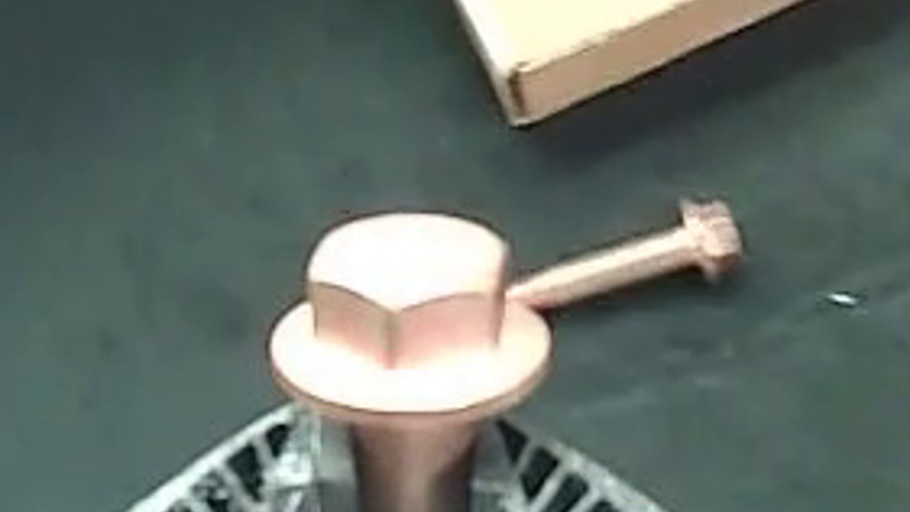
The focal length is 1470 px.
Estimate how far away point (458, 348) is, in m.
0.121
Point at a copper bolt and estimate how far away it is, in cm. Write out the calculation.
Pixel: (704, 247)
Edges: (553, 266), (738, 234)
Span in pixels = √((738 − 553)² + (266 − 234)²) = 188 px
Physical span ≈ 4.5 cm
Distance from the camera = focal length × physical span ÷ span in pixels = 1470 × 4.5 ÷ 188 = 35.2 cm
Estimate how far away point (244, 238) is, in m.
0.356
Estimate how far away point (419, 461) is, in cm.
12.3
